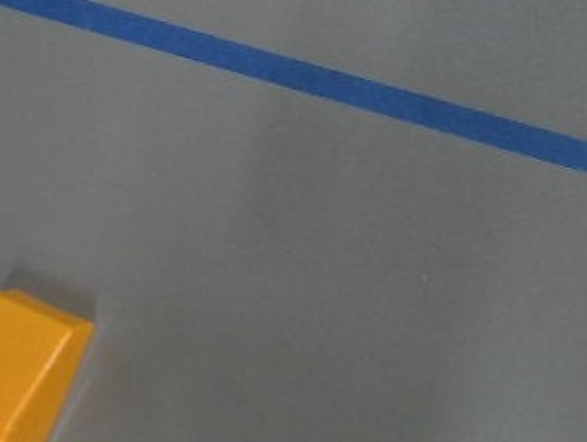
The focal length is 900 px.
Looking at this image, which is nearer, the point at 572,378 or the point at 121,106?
the point at 572,378

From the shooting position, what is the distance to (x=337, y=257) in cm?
30.1

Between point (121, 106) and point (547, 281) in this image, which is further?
point (121, 106)

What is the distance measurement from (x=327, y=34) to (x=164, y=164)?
2.80 inches

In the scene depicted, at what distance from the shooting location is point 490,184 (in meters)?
0.29

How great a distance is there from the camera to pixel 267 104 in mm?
306

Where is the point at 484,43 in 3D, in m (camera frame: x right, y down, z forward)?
(0.064, -0.059, 0.295)

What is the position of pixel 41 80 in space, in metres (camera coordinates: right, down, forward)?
(-0.087, -0.048, 0.319)

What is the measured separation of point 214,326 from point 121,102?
0.08 meters

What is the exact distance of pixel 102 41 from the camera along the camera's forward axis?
1.035 ft

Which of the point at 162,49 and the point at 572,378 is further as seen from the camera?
the point at 162,49

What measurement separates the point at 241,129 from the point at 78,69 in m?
0.06

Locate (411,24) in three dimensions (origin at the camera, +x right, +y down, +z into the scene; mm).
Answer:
(39, -66, 299)

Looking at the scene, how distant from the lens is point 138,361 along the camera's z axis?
0.31m

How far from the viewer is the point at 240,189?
30.7 cm

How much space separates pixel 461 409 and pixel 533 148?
8.9cm

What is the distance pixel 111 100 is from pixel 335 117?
78 millimetres

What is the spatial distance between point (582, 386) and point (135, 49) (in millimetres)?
188

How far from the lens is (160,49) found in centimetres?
31.2

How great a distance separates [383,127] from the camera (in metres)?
0.30

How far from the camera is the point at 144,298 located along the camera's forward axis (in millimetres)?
312
